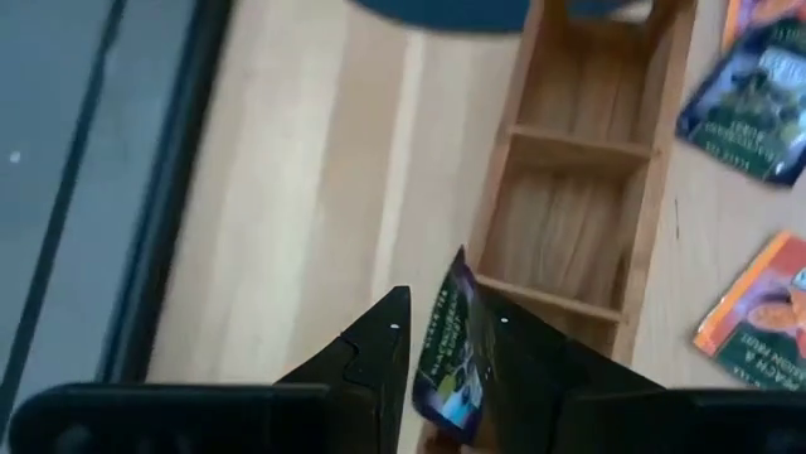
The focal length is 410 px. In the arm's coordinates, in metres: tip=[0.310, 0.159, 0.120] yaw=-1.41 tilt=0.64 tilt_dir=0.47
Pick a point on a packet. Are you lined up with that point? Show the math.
Packet: pixel (751, 333)
Where the gripper would land if lowered vertically: (463, 313)
Offset right in the image ≈ 0.135 m
Offset up in the image ≈ -0.008 m
Image right, in the arm's axes = (cos(yaw), sin(yaw)) = (cos(-1.41), sin(-1.41)) = (0.160, -0.987)
Image up, in the arm's axes = (-sin(yaw), cos(yaw)) = (0.987, 0.160)
Move = offset right × image right + offset up × image up = 0.135 × (0.160, -0.987) + (-0.008) × (0.987, 0.160) = (0.014, -0.135) m
New position = tip + move = (0.310, 0.159) + (0.014, -0.135) = (0.324, 0.024) m
Distance to move = √(0.014² + (-0.135)²) = 0.136 m
Lined up (within 0.02 m)? 0.136 ≥ 0.02, so no
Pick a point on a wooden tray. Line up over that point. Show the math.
Wooden tray: pixel (567, 226)
Where the gripper would land if lowered vertically: (463, 313)
Offset right in the image ≈ 0.053 m
Offset up in the image ≈ 0.051 m
Image right, in the arm's axes = (cos(yaw), sin(yaw)) = (cos(-1.41), sin(-1.41)) = (0.160, -0.987)
Image up, in the arm's axes = (-sin(yaw), cos(yaw)) = (0.987, 0.160)
Move = offset right × image right + offset up × image up = 0.053 × (0.160, -0.987) + 0.051 × (0.987, 0.160) = (0.059, -0.044) m
New position = tip + move = (0.310, 0.159) + (0.059, -0.044) = (0.369, 0.115) m
Distance to move = √(0.059² + (-0.044)²) = 0.074 m
Already lined up (within 0.02 m)? 0.074 ≥ 0.02, so no
